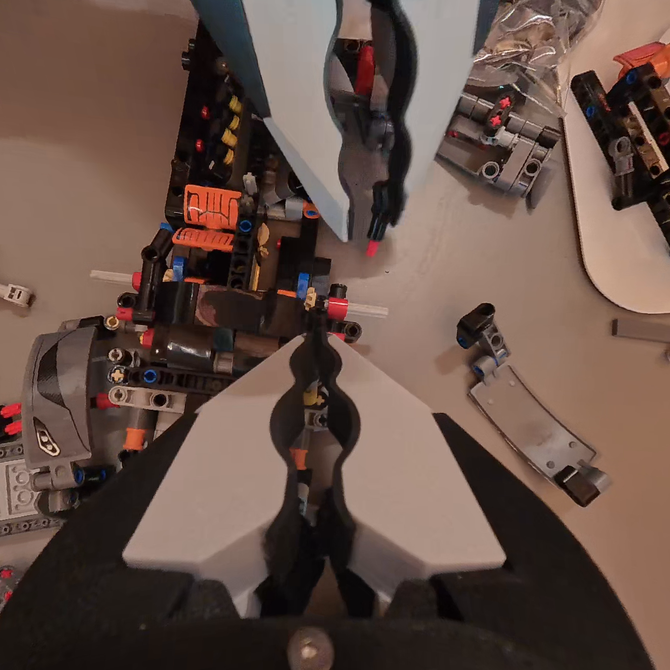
How much distance lies between the point at 6,61 and the point at 283,604, point to point (cm)? Around 29.8 centimetres
Figure out whether the point at 16,158 or the point at 273,41 is nearer the camera. The point at 273,41
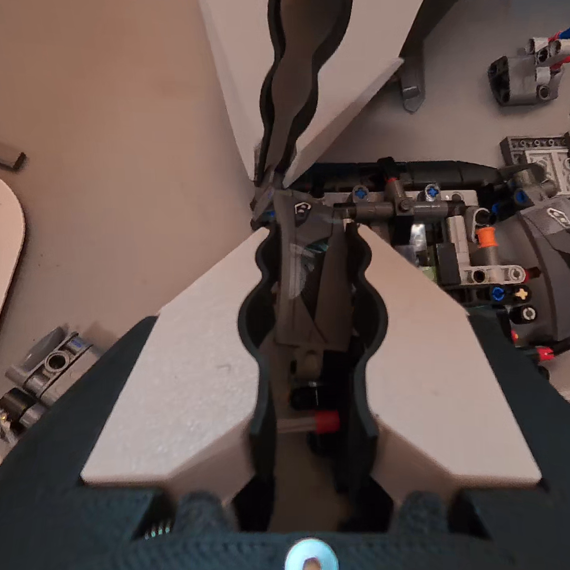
How much distance lies between the point at 298,187 and the point at 364,497, point to point (cm)? Around 12.5 centimetres
Figure out whether the point at 364,497 or the point at 213,400 is nearer the camera. The point at 213,400
